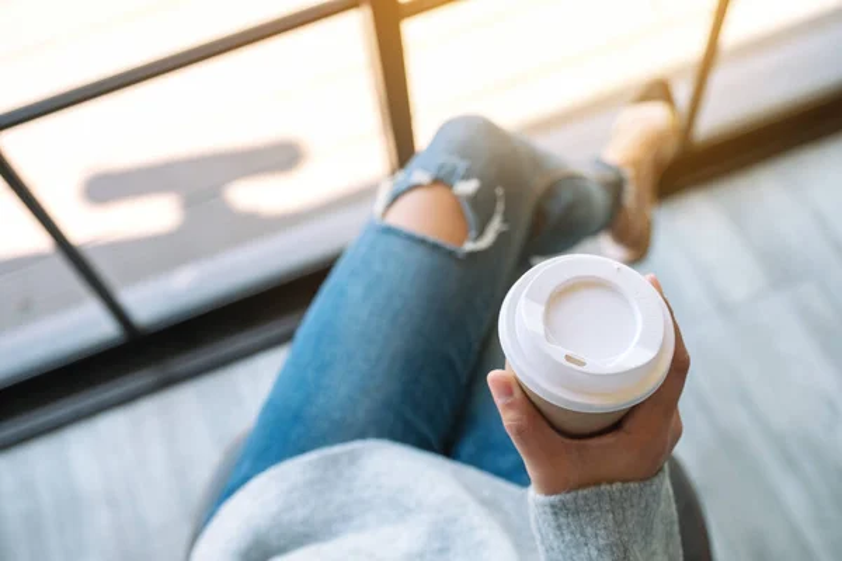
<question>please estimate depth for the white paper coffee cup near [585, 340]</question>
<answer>Roughly 61.2 centimeters from the viewpoint.</answer>
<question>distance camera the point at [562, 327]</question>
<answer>It's 61.4 centimeters away.</answer>
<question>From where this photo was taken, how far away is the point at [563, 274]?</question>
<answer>62.1 centimeters.</answer>
